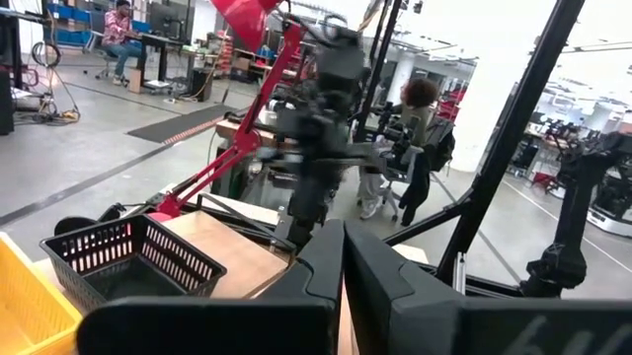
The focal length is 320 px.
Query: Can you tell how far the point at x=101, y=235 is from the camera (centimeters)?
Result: ~37.3 centimeters
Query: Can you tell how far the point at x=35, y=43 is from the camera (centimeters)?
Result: ~362.1 centimeters
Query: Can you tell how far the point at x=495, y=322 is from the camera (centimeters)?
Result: ~3.5 centimeters
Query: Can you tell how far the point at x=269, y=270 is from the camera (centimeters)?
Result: ~45.6 centimeters
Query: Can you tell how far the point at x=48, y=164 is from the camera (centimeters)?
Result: ~264.3 centimeters
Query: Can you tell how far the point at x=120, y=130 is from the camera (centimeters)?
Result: ~372.5 centimeters
